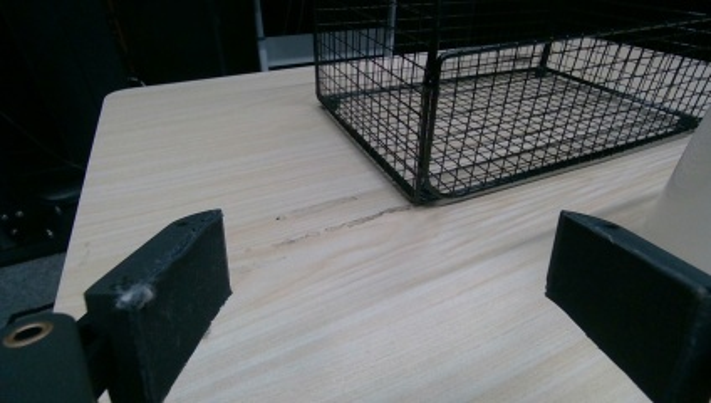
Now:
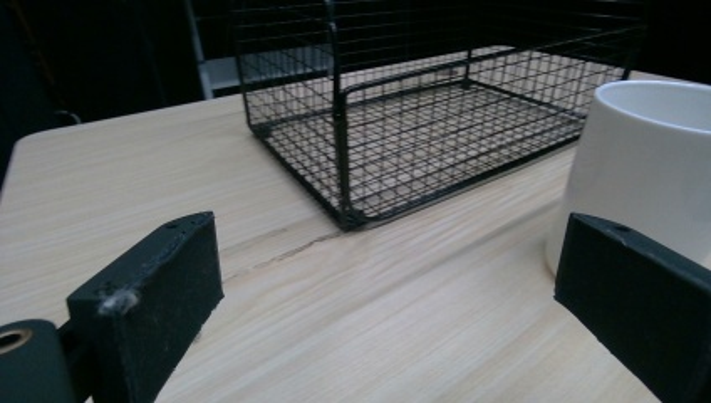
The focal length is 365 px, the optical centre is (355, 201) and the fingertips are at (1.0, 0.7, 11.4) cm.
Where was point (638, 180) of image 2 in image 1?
out of view
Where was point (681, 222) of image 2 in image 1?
out of view
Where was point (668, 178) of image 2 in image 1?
out of view
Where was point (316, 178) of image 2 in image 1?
[388, 151]
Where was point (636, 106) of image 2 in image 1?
out of view
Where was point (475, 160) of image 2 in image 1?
[553, 148]
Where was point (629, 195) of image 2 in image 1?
out of view
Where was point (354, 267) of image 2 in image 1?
[425, 241]
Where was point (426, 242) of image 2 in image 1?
[500, 224]
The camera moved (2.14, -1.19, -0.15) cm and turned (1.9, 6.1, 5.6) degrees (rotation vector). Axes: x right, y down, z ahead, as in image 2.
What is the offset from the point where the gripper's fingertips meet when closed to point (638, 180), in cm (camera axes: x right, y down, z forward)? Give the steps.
Match in image 1: out of view, so can't triangulate
Depth ~ 15.0 cm
Right of the camera ~ 11.8 cm
Down from the camera ~ -0.9 cm
Offset = (right, down, depth) - fingertips = (11.8, -0.9, 15.0) - (1.0, 0.7, 11.4) = (10.8, -1.6, 3.6) cm
If I closed now, would that point be between the fingertips? no
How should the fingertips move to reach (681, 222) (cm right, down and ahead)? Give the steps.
Match in image 1: out of view, so can't triangulate
Depth ~ 14.9 cm
Right of the camera = (x - centre x) * depth / focal length = (681 - 355) * 14.9 / 365 = 13.3 cm
Down from the camera = (y - centre y) * depth / focal length = (222 - 201) * 14.9 / 365 = 0.9 cm
Offset = (right, down, depth) - fingertips = (13.3, 0.9, 14.9) - (1.0, 0.7, 11.4) = (12.3, 0.2, 3.5) cm
If I closed now, would that point be between the fingertips? no
